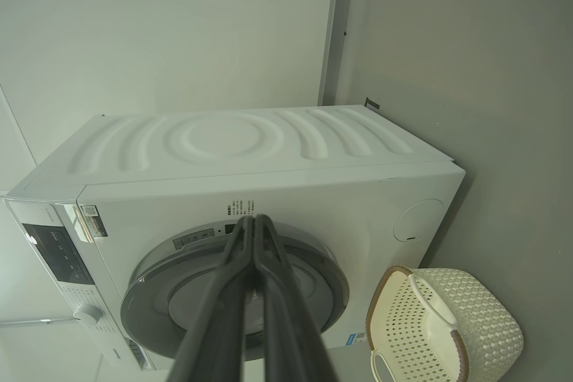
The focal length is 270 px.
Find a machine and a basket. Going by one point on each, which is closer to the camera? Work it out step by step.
Machine: pixel (291, 205), depth ≈ 46.1 cm
Basket: pixel (485, 320), depth ≈ 41.8 cm
Compare the depths: 41.8 < 46.1
Closer to the camera: basket
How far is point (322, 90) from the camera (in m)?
0.996
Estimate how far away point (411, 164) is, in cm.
50.8
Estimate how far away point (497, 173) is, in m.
0.445
